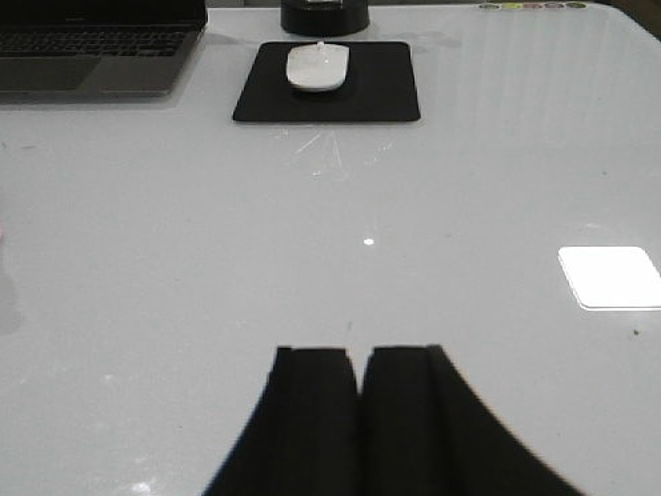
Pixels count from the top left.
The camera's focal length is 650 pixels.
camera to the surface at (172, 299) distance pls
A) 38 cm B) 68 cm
A
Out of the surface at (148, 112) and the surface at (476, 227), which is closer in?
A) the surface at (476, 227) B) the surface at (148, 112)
A
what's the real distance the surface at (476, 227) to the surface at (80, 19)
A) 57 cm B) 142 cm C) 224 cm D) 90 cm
A
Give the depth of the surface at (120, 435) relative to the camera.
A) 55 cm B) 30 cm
B
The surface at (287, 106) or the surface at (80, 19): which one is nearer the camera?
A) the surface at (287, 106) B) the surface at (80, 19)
A
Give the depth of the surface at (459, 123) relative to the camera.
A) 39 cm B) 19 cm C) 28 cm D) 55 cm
D
